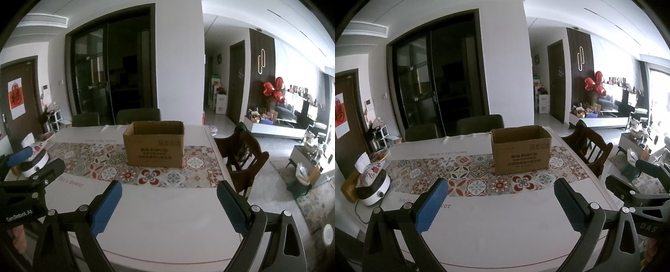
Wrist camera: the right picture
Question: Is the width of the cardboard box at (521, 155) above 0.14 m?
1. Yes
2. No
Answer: 1

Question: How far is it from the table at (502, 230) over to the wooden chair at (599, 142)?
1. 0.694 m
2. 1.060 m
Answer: 1

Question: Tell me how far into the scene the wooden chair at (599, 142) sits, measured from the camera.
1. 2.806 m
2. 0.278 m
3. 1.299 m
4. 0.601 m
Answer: 4

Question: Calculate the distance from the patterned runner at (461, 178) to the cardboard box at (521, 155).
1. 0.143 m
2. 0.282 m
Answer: 2

